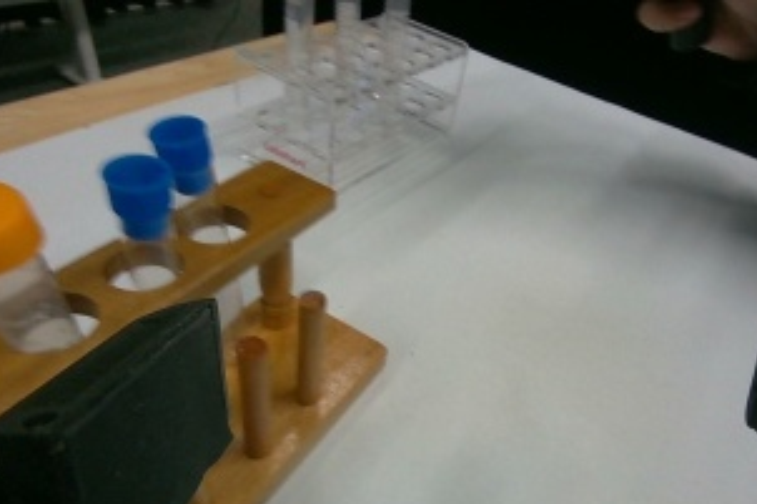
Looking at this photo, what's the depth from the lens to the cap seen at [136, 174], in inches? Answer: 5.5 inches.
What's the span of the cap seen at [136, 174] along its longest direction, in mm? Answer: 22 millimeters.
